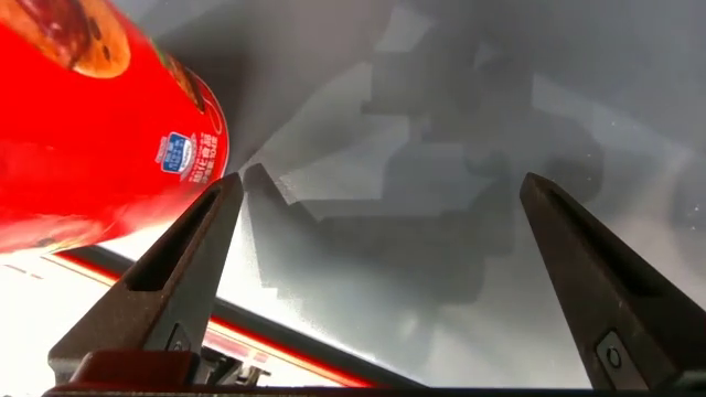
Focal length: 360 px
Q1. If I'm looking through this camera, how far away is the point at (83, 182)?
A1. about 75 millimetres

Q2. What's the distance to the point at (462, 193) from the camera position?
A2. about 145 millimetres

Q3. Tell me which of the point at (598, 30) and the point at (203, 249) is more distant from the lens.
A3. the point at (598, 30)

